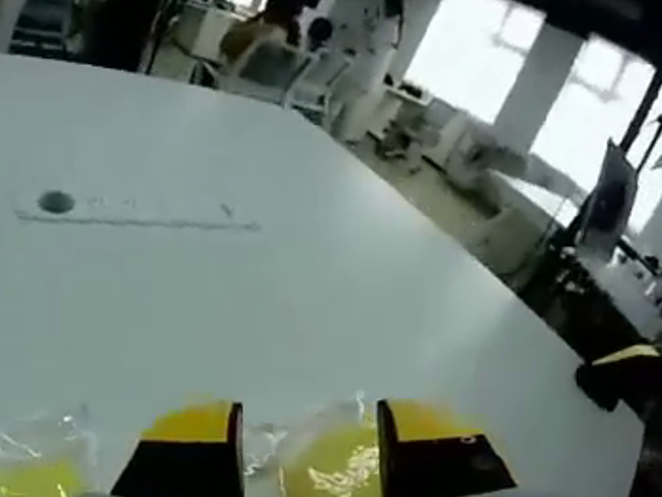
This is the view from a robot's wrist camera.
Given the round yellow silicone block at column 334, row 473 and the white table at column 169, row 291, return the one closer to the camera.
The round yellow silicone block.
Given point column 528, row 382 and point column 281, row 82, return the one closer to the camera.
Point column 528, row 382.
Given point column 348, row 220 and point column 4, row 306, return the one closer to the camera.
Point column 4, row 306.
